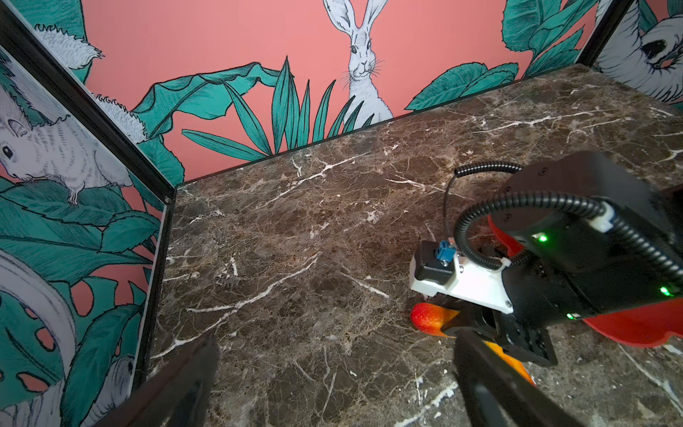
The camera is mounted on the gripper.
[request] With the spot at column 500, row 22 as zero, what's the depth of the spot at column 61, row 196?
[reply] My estimate is -18.1 centimeters.
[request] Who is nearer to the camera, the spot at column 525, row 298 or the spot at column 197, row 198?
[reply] The spot at column 525, row 298 sits closer.
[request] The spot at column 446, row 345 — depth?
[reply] Somewhere near 32.4 centimeters.
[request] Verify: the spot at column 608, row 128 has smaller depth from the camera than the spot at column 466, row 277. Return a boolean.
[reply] false
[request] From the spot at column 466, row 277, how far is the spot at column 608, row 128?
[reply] Around 59.1 centimeters, point to point.
